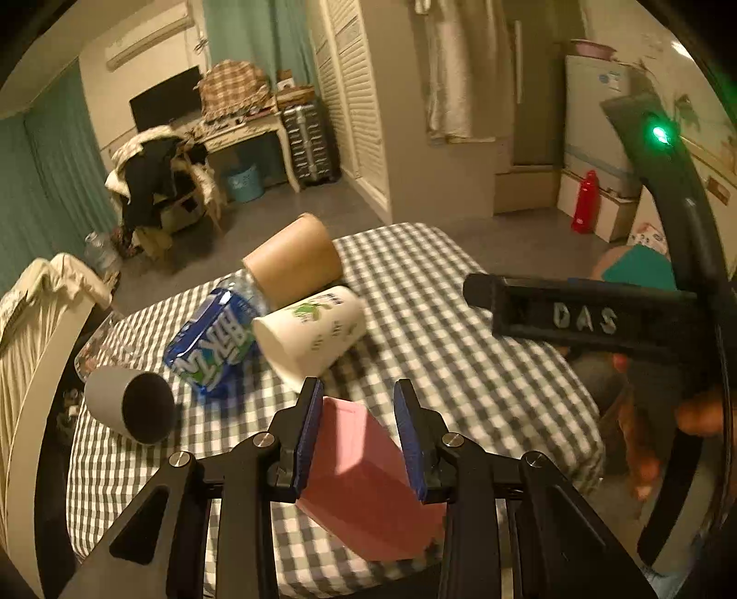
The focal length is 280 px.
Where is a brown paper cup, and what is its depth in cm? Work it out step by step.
Position in the image: (290, 267)
Opposite edges: (257, 286), (332, 241)
Apparent size = sqrt((332 - 257)^2 + (286 - 241)^2) = 87 px
Actual size: about 8.8 cm
Distance from the camera = focal length * actual size / apparent size = 280 * 8.8 / 87 = 28.3 cm
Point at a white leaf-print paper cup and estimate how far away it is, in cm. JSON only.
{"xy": [313, 332], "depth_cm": 21.0}
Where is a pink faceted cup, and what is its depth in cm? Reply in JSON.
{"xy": [369, 484], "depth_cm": 8.6}
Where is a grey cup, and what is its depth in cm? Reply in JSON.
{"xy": [129, 406], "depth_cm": 21.4}
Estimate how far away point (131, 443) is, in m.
0.20
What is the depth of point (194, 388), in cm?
25.1
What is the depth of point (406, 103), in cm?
91.1
